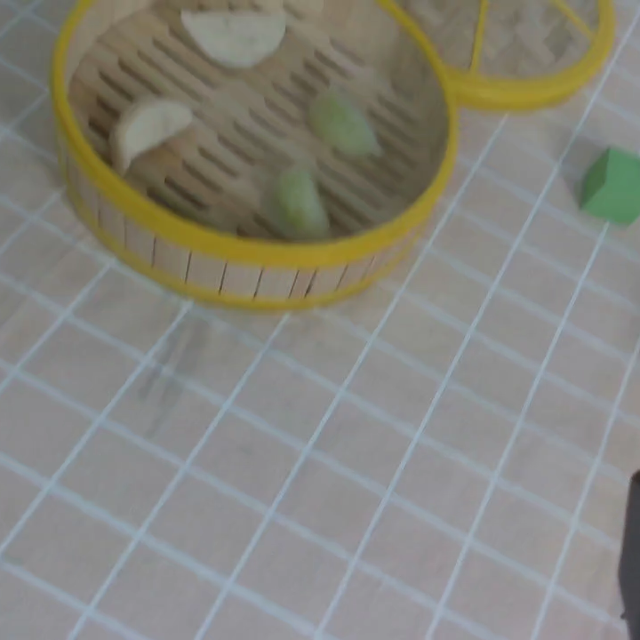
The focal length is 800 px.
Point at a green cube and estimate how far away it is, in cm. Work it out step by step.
Position in the image: (620, 180)
Edges: (609, 220), (630, 153)
Span in the image = √((630 - 609)² + (220 - 153)²) = 70 px
Physical span ≈ 4.4 cm
Distance from the camera = focal length · physical span / span in the image = 800 · 4.4 / 70 = 50.3 cm
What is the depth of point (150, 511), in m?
0.384
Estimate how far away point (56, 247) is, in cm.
43.7
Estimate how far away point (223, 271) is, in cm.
41.1
